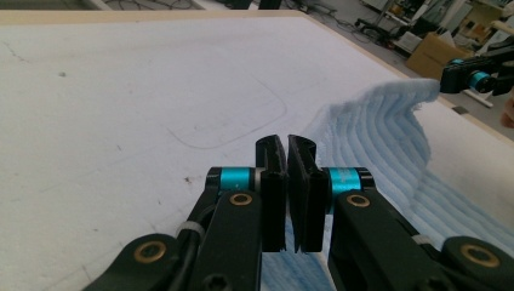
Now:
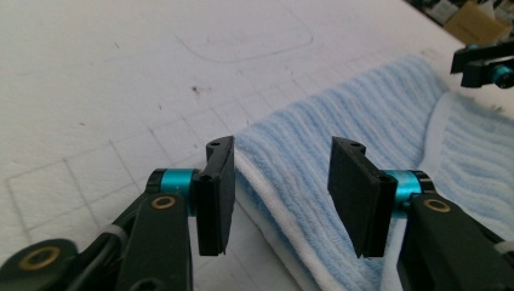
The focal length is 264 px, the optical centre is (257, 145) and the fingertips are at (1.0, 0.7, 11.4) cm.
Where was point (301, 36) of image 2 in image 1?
[276, 109]
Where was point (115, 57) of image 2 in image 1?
[119, 159]
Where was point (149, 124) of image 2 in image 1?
[151, 220]
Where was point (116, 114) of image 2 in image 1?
[123, 216]
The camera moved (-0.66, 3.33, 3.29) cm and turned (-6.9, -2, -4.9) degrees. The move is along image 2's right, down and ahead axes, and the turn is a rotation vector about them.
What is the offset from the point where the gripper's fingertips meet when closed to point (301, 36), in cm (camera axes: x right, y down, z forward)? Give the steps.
In image 1: (276, 109)
Lens distortion: small
Without the rotation = (276, 109) rotated by (6.9, 2, 4.9) degrees = (290, 78)
Disparity in y = 78 − 36 = 42 px
Pixels from centre = 78 − 145 = -67 px
Depth = (focal length × move down − pixels from centre × move ahead) / disparity = (264 × 3.33 − (-67) × 3.29) / 42 = (879.12 − (-220.43)) / 42 = 1099.55 / 42 = 26.2 cm
Right of the camera = (x − centre x) × depth / focal length = (301 − 257) × 26.2 / 264 = 4.4 cm
Down from the camera = (y − centre y) × depth / focal length = (36 − 145) × 26.2 / 264 = -10.8 cm
Offset = (right, down, depth) − fingertips = (4.4, -10.8, 26.2) − (1.0, 0.7, 11.4) = (3.4, -11.5, 14.8) cm
Between the fingers? no
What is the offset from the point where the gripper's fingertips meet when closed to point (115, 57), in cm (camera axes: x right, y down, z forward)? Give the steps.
In image 1: (119, 159)
Lens distortion: small
Without the rotation = (119, 159) rotated by (6.9, 2, 4.9) degrees = (131, 116)
Disparity in y = 116 − 57 = 59 px
Pixels from centre = 116 − 145 = -29 px
Depth = (focal length × move down − pixels from centre × move ahead) / disparity = (264 × 3.33 − (-29) × 3.29) / 59 = (879.12 − (-95.41)) / 59 = 974.53 / 59 = 16.5 cm
Right of the camera = (x − centre x) × depth / focal length = (115 − 257) × 16.5 / 264 = -8.9 cm
Down from the camera = (y − centre y) × depth / focal length = (57 − 145) × 16.5 / 264 = -5.5 cm
Offset = (right, down, depth) − fingertips = (-8.9, -5.5, 16.5) − (1.0, 0.7, 11.4) = (-9.9, -6.2, 5.1) cm
Between the fingers? no
